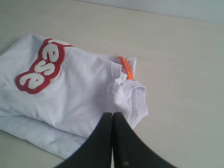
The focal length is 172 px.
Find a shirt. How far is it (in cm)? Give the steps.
Pixel: (83, 94)
Opposite edges: (56, 155), (82, 49)
Span in the image = sqrt((82 - 56)**2 + (155 - 49)**2) = 109 px
Actual span ~ 20.1 cm
Distance from the camera = focal length * actual span / span in the image = 172 * 20.1 / 109 = 31.7 cm
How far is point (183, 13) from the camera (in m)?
0.50
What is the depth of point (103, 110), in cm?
29.5
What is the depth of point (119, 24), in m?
0.51
